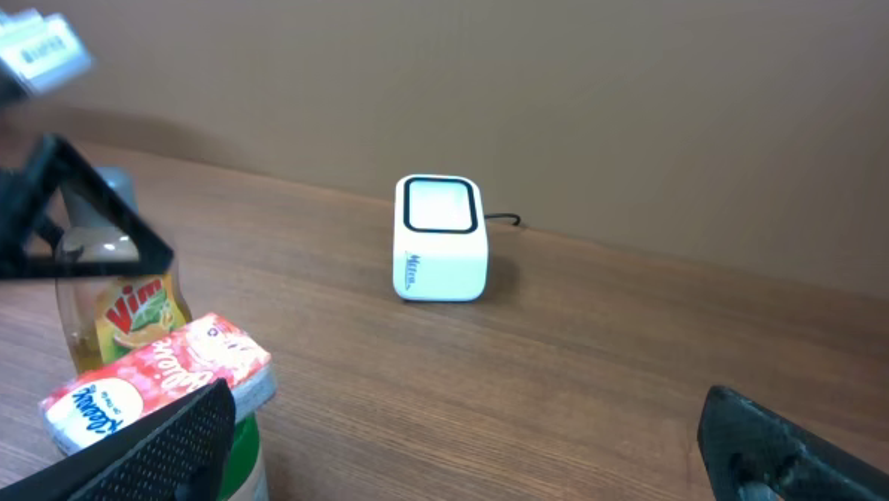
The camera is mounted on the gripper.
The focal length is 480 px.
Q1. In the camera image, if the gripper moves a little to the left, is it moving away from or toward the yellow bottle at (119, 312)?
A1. toward

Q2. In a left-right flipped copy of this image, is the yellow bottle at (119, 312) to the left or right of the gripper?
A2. right

